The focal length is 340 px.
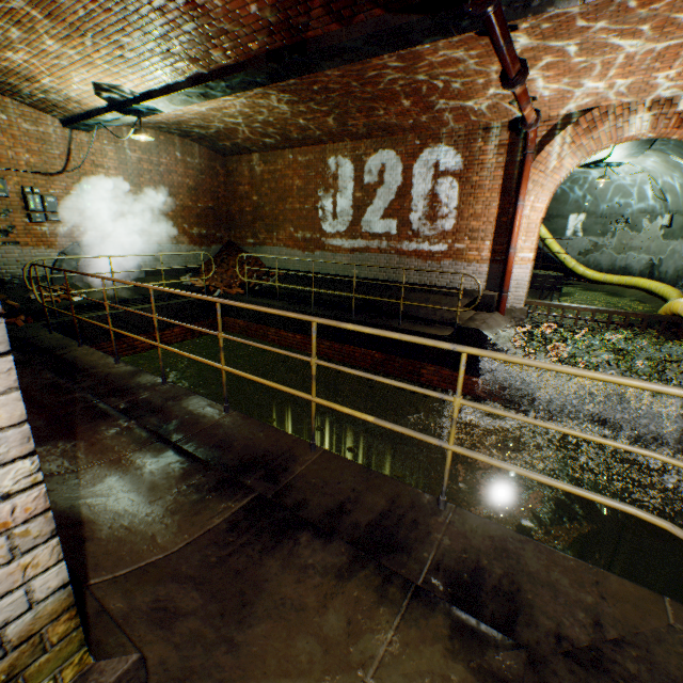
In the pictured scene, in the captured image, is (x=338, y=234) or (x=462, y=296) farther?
(x=338, y=234)

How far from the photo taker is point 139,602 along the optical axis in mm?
1626

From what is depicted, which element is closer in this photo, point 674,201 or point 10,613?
point 10,613

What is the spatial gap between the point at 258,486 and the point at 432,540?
1.40 meters

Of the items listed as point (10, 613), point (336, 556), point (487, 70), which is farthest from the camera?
point (487, 70)

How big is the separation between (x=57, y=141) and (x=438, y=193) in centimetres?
966

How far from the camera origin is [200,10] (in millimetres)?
4324

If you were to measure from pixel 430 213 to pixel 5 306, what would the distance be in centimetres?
1032

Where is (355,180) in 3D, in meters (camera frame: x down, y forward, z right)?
(-4.65, 9.88, 0.42)

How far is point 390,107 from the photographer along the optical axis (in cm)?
768

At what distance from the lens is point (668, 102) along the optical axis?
6.14 metres

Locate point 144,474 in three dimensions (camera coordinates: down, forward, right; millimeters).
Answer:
(1055, 2711, -1563)

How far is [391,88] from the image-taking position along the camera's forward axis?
680cm

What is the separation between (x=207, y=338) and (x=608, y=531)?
35.0 ft

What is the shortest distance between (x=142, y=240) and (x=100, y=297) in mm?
2497

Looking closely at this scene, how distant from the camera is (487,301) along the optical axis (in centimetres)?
816

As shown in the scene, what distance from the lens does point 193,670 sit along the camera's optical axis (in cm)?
137

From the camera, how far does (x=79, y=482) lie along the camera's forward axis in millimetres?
2496

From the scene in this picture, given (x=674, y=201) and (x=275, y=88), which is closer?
(x=275, y=88)

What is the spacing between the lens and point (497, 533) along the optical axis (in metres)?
2.44

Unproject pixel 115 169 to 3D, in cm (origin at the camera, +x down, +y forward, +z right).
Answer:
(-490, 970, -641)

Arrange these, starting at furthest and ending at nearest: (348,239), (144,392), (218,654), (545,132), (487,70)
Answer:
(348,239) → (545,132) → (487,70) → (144,392) → (218,654)

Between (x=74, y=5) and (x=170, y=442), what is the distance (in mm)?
5872
